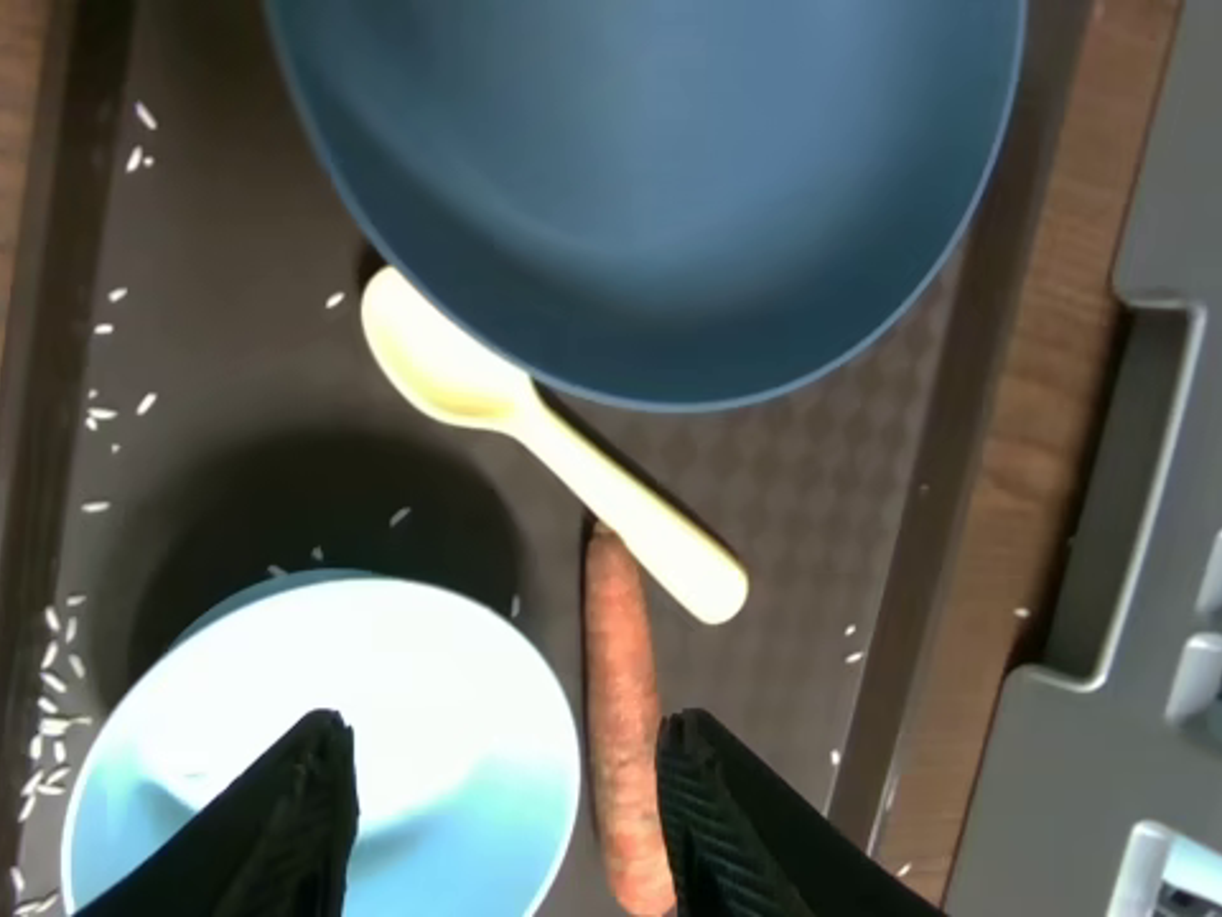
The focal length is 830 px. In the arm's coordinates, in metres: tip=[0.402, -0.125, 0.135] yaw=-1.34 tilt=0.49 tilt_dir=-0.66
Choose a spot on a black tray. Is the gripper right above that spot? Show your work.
Black tray: pixel (276, 459)
Spot straight below the gripper: (300, 509)
Offset right in the image ≈ -0.006 m
Offset up in the image ≈ 0.014 m
Image right, in the arm's axes = (cos(yaw), sin(yaw)) = (cos(-1.34), sin(-1.34)) = (0.229, -0.973)
Image up, in the arm's axes = (-sin(yaw), cos(yaw)) = (0.973, 0.229)
Move = offset right · image right + offset up · image up = -0.006 · (0.229, -0.973) + 0.014 · (0.973, 0.229) = (0.012, 0.009) m
Target = tip + move = (0.402, -0.125) + (0.012, 0.009) = (0.414, -0.116) m
Length of the move = √(0.012² + 0.009²) = 0.015 m
Lined up (within 0.02 m)? 0.015 < 0.02, so yes
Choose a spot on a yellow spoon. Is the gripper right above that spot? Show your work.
Yellow spoon: pixel (456, 380)
Spot straight below the gripper: (300, 509)
Offset right in the image ≈ 0.041 m
Offset up in the image ≈ 0.035 m
Image right, in the arm's axes = (cos(yaw), sin(yaw)) = (cos(-1.34), sin(-1.34)) = (0.229, -0.973)
Image up, in the arm's axes = (-sin(yaw), cos(yaw)) = (0.973, 0.229)
Move = offset right · image right + offset up · image up = 0.041 · (0.229, -0.973) + 0.035 · (0.973, 0.229) = (0.043, -0.032) m
Target = tip + move = (0.402, -0.125) + (0.043, -0.032) = (0.445, -0.157) m
Length of the move = √(0.043² + (-0.032)²) = 0.054 m
Lined up (within 0.02 m)? 0.054 ≥ 0.02, so no
